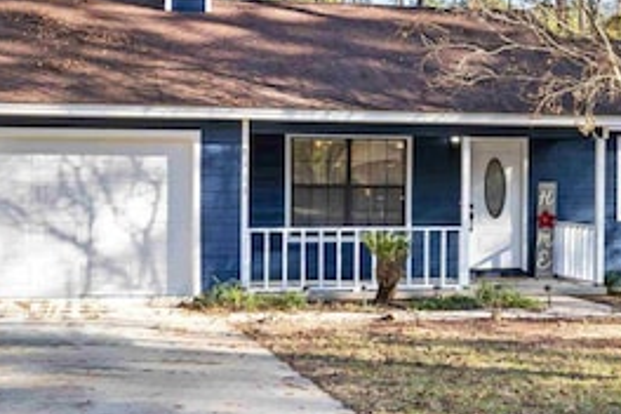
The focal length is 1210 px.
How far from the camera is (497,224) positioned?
16.2 metres

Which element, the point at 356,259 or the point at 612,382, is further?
the point at 356,259

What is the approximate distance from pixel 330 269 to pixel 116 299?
8.59 feet

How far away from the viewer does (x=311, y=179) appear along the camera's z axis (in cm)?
1531

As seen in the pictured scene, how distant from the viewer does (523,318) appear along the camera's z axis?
12.4 meters

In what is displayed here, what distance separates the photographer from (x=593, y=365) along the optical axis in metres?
9.18

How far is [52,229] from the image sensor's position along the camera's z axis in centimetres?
1408

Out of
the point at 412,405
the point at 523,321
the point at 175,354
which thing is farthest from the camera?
the point at 523,321

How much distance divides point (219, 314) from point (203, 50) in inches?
159

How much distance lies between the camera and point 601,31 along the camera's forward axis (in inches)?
475

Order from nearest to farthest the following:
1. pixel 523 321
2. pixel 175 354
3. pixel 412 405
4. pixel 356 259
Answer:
pixel 412 405
pixel 175 354
pixel 523 321
pixel 356 259

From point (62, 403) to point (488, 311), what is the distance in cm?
631

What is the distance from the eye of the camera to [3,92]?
13695mm

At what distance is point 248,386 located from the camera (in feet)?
27.7

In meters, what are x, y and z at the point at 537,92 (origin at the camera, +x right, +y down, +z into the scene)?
(2.87, -1.45, 15.17)

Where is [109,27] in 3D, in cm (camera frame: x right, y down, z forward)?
(-258, -234, 1612)

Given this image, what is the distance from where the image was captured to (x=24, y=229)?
1402 cm

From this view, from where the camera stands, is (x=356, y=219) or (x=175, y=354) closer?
(x=175, y=354)

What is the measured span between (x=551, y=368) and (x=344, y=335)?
2.68 m

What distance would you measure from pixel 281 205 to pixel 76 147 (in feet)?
8.46

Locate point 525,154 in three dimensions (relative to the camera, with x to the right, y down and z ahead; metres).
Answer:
(2.88, -0.71, 16.07)

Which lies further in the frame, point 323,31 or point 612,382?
point 323,31

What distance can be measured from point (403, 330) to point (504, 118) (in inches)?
159
